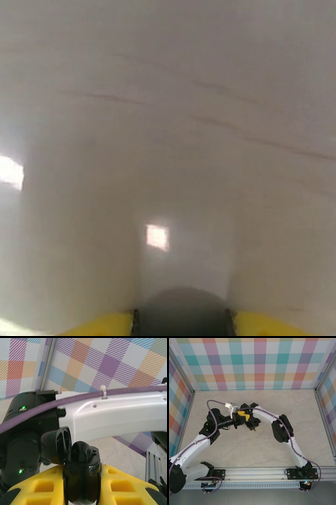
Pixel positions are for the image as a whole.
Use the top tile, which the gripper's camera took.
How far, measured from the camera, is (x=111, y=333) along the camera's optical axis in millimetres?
81

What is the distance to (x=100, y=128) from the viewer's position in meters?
0.074

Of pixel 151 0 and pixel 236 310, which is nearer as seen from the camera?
pixel 151 0

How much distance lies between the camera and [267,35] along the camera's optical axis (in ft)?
0.222

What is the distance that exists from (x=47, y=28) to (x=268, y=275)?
0.054 metres

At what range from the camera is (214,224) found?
0.271 feet

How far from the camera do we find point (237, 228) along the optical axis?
0.083 metres

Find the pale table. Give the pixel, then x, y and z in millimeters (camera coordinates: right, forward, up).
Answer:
[284, 29], at (16, 67, 19)

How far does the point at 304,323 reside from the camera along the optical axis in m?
0.093

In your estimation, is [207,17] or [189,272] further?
[189,272]

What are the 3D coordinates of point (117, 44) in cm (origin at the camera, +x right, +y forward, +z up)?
(-0.7, 6.8, 1.7)

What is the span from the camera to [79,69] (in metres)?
0.070

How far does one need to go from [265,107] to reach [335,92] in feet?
0.033

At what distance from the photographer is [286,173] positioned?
0.256ft

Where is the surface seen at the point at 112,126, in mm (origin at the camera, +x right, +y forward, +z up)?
(-8, 74, 6)

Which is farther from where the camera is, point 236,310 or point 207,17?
point 236,310

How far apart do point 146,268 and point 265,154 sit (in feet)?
0.093
